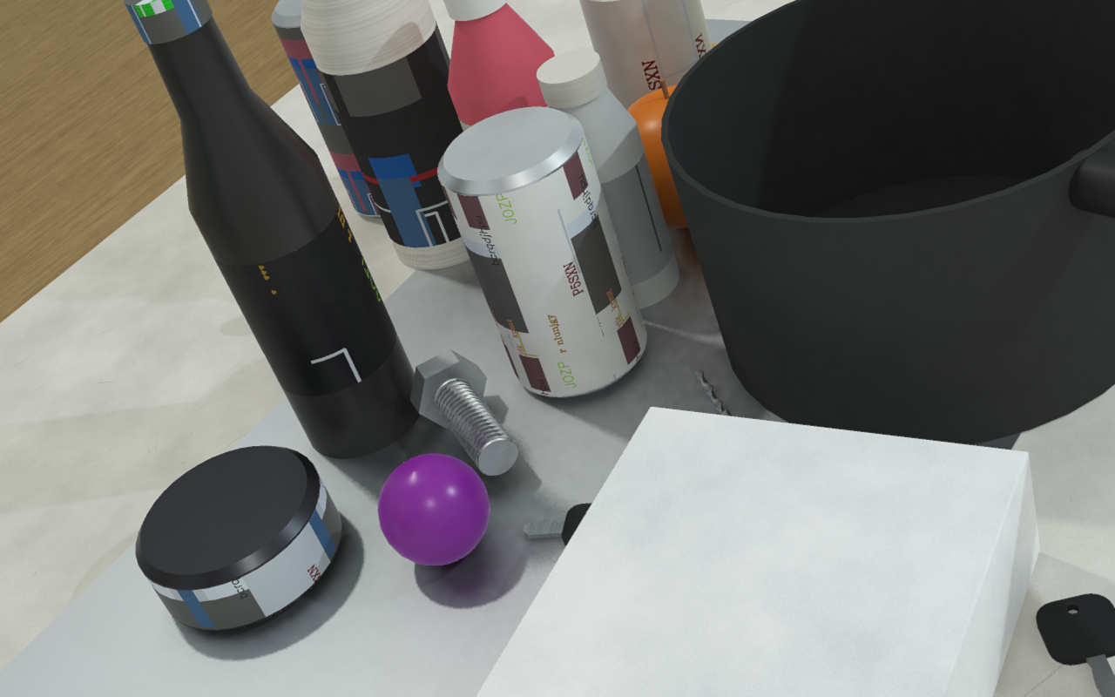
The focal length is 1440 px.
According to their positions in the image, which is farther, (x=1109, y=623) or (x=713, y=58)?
(x=713, y=58)

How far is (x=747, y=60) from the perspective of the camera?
2.170 ft

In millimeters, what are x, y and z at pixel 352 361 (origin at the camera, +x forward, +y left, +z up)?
(650, 93, -6)

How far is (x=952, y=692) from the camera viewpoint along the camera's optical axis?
435mm

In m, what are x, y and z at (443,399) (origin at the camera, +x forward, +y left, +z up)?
(0.658, 0.052, -0.023)

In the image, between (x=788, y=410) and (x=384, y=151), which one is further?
(x=384, y=151)

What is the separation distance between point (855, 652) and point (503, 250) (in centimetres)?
24.6

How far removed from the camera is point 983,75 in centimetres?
67.3

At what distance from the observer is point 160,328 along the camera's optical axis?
82.6 centimetres

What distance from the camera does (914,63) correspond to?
681mm

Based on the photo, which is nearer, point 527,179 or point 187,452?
point 527,179

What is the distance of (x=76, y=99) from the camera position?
3783mm

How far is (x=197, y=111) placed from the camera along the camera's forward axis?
585mm

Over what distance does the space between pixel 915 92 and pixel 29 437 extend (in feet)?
1.63

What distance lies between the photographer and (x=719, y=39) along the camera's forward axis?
2.979 feet

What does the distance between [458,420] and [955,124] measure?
0.28 metres

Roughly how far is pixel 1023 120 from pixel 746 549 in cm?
29.6
